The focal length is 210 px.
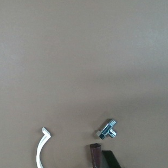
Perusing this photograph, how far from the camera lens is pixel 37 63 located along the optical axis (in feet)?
1.763

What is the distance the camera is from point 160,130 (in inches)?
23.91

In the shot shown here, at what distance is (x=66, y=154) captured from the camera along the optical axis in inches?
22.39

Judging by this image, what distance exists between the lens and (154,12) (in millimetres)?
578

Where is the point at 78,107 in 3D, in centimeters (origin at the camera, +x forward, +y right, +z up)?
(56.4, -1.5, -6.1)

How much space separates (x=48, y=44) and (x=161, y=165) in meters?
0.454

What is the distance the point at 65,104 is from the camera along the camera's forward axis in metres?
0.558

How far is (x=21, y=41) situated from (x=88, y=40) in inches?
6.82

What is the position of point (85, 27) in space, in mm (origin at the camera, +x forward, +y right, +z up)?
(551, 2, 147)

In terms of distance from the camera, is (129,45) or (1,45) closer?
(1,45)

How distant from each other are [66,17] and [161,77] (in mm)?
300

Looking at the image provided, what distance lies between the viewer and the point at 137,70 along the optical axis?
583mm

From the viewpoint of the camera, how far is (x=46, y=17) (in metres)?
0.532

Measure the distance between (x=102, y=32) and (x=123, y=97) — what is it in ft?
0.591

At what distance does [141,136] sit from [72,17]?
36.9 cm

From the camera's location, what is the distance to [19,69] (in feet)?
1.740

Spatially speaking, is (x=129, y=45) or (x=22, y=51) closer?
(x=22, y=51)

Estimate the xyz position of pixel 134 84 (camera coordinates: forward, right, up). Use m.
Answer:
(0.584, 0.131, -0.001)

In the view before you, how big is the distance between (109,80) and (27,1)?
296mm

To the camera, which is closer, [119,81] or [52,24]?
[52,24]

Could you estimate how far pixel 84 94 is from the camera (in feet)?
1.852
